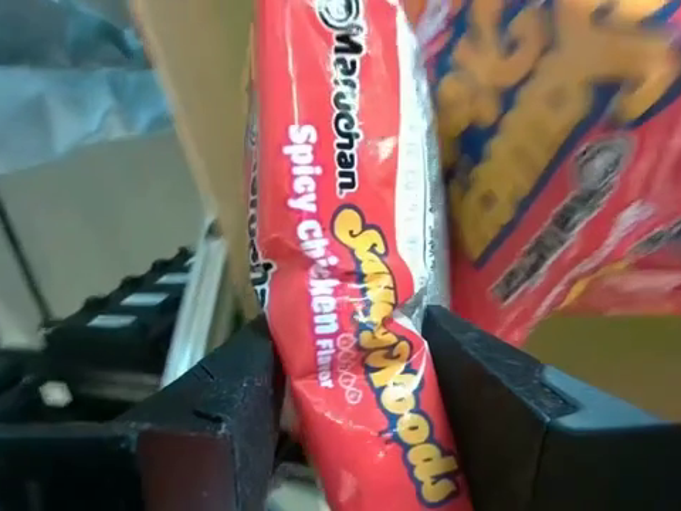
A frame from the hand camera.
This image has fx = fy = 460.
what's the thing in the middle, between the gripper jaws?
It's a packet of Maruchan Saucy Noodles.
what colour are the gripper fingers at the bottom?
The gripper fingers are mostly black.
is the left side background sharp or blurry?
The background on the left is blurry.
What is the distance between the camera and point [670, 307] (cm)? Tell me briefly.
Point [670, 307] is at a depth of 12.7 centimeters.
